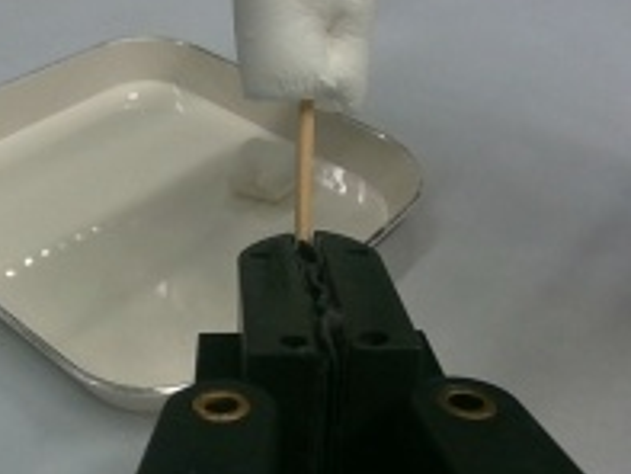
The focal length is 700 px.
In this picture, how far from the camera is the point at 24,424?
Estimated at 171 millimetres.
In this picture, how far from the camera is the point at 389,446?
Estimated at 79 millimetres.
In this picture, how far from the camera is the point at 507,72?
Estimated at 365 millimetres.
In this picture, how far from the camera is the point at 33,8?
Estimated at 344 millimetres.
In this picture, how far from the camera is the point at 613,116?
Estimated at 346 millimetres.
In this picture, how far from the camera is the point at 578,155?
Estimated at 315 millimetres.
